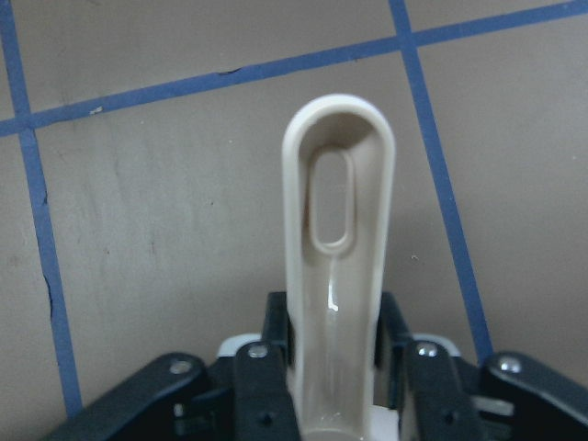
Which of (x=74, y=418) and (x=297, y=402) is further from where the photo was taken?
(x=297, y=402)

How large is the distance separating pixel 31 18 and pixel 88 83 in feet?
0.194

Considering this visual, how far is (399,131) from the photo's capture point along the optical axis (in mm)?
256

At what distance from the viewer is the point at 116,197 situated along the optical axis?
253 mm

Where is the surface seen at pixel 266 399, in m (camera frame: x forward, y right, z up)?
(0.088, -0.006, -0.037)

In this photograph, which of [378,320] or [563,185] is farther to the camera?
[563,185]

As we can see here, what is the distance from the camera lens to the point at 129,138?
257 mm

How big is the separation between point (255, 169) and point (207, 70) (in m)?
0.070

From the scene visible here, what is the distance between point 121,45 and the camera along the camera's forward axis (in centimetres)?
26.5

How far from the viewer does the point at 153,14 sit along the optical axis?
267mm

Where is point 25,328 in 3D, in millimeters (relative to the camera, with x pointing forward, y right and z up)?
(245, -158, -63)

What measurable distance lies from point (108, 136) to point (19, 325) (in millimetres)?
122

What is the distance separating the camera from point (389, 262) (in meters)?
0.247

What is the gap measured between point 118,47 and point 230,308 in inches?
6.92

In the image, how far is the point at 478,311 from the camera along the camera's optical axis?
0.243 metres

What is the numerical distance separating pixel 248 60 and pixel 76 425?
0.228 metres

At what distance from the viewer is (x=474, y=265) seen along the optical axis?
0.807ft

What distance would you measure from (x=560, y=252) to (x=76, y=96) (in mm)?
305

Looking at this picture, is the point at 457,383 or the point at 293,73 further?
the point at 293,73

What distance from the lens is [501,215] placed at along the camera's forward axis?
0.817ft

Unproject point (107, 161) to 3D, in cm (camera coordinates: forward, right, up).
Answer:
(25.6, -11.5, 3.5)

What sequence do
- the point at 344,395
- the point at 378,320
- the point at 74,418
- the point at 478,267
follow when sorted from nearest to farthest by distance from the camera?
the point at 74,418
the point at 378,320
the point at 344,395
the point at 478,267

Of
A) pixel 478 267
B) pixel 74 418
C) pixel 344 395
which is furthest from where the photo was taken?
pixel 478 267
